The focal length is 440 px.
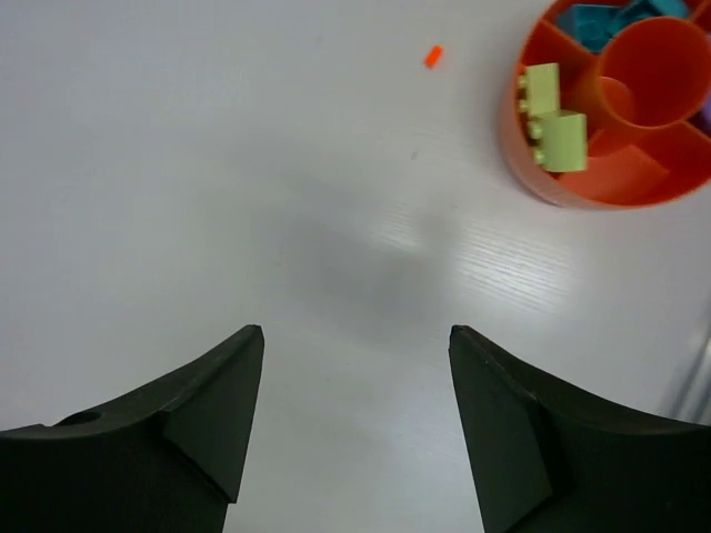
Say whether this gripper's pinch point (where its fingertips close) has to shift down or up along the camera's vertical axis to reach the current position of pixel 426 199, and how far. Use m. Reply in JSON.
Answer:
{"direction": "up", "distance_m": 0.085}

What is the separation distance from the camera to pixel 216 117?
40.5cm

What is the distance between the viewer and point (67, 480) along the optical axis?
0.051m

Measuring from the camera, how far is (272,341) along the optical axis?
416 millimetres

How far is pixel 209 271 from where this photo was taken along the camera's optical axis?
1.375 feet

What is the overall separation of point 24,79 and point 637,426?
1.867ft

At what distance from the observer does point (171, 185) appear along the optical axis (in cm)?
41.7

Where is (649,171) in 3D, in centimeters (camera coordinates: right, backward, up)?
(21.8, -33.0, 7.7)

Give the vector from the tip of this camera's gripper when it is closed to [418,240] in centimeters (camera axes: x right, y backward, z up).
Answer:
(5.1, -23.8, 4.9)

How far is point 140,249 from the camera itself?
0.428 m

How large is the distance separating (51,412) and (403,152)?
0.454 meters

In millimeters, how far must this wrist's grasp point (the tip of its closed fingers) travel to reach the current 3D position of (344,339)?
260

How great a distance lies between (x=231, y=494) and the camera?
0.112 m

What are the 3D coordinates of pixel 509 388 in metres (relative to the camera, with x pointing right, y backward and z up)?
(0.030, -0.090, -0.024)

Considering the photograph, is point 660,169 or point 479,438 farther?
point 660,169

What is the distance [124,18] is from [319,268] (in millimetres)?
301

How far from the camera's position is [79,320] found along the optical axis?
0.446 m

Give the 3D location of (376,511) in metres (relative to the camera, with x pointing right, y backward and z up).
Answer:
(0.012, -0.416, -0.229)

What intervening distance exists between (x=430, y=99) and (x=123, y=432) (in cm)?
36.7

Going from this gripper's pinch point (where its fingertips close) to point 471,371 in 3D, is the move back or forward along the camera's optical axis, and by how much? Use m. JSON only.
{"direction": "back", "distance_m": 0.029}

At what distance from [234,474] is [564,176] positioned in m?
0.324

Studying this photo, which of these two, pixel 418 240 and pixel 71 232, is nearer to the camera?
pixel 418 240

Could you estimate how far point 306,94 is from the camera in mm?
390

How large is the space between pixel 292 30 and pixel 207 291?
0.829ft

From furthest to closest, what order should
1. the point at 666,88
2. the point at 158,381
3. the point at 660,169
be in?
the point at 660,169
the point at 666,88
the point at 158,381

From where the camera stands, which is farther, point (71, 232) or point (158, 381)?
point (71, 232)

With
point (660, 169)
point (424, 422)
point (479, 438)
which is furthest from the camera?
point (424, 422)
